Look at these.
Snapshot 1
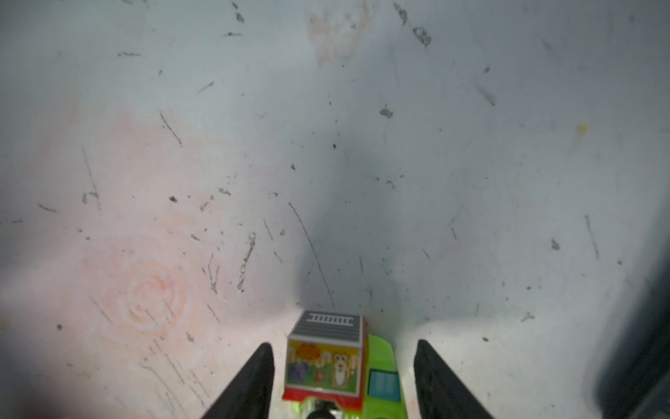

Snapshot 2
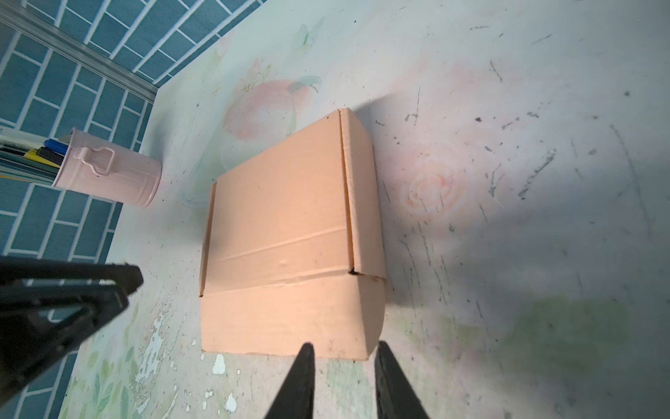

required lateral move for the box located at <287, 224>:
left
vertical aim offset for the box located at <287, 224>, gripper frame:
up: 0.013 m
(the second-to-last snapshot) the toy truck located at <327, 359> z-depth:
0.088 m
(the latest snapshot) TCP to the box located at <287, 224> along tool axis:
0.079 m
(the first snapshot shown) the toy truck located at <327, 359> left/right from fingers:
left: 0.004 m
